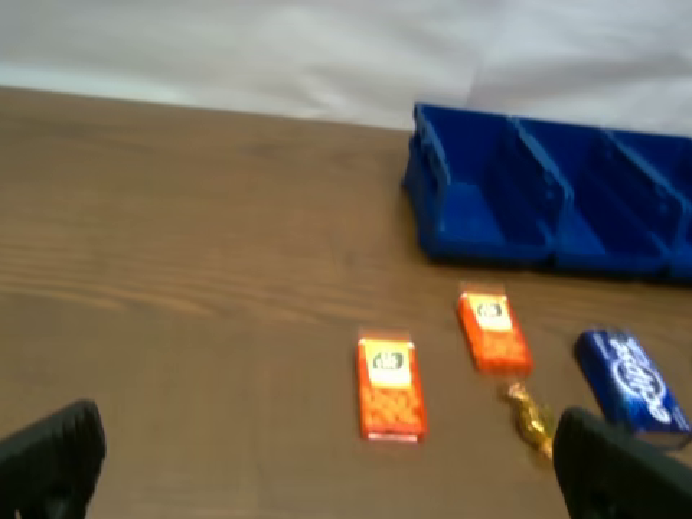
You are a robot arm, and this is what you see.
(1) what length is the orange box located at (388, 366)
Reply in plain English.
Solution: Estimated 0.064 meters.
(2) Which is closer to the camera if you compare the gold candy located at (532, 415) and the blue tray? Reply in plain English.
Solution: Going with the gold candy.
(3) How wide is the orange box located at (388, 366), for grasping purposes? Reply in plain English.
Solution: I'd estimate 0.038 meters.
